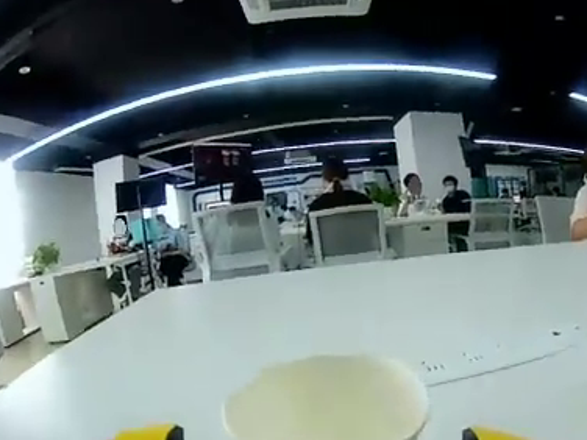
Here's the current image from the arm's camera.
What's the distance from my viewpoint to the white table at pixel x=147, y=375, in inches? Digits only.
12.2
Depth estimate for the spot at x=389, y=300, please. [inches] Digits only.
18.8
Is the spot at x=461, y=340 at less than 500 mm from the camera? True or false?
True.
